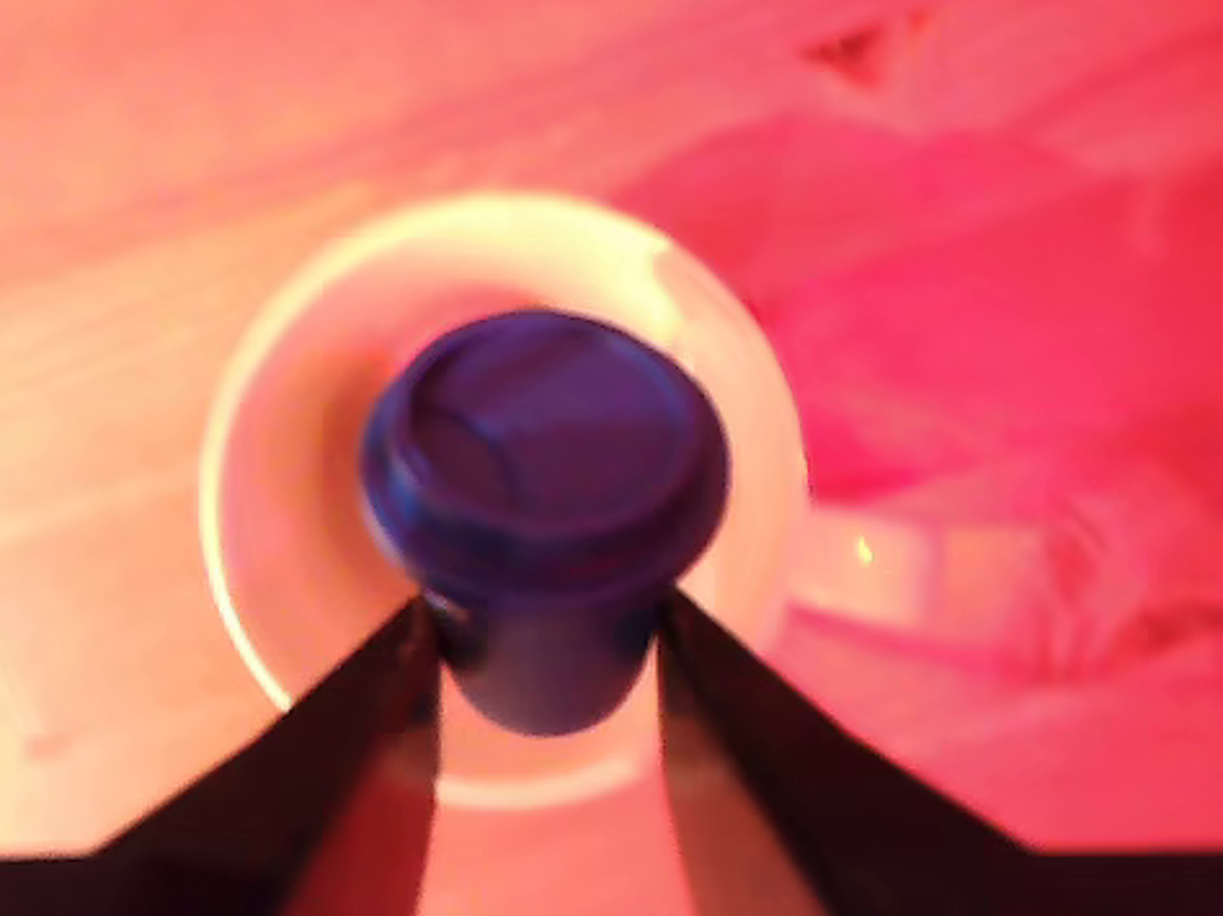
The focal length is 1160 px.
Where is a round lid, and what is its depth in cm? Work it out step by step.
Pixel: (543, 452)
Edges: (361, 473), (723, 437)
Apparent size = sqrt((723 - 361)^2 + (473 - 437)^2) = 364 px
Real size ≈ 3.0 cm
Distance from the camera = focal length * real size / apparent size = 1160 * 3.0 / 364 = 9.6 cm
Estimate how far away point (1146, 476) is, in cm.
23.3
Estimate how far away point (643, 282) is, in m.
0.17
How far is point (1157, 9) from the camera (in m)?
0.24
